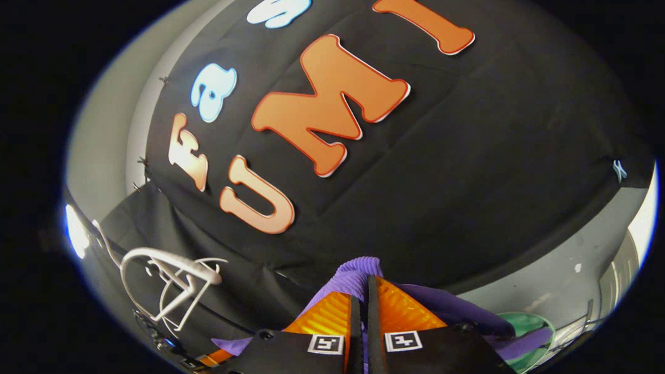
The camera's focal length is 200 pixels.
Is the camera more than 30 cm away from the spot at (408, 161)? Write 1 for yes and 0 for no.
1
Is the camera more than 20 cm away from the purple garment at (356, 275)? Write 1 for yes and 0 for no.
0
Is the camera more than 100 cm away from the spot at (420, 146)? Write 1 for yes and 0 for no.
0
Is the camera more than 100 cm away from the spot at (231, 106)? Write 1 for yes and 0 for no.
0
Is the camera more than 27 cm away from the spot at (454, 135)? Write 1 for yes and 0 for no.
1
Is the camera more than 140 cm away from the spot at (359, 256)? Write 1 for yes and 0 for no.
0
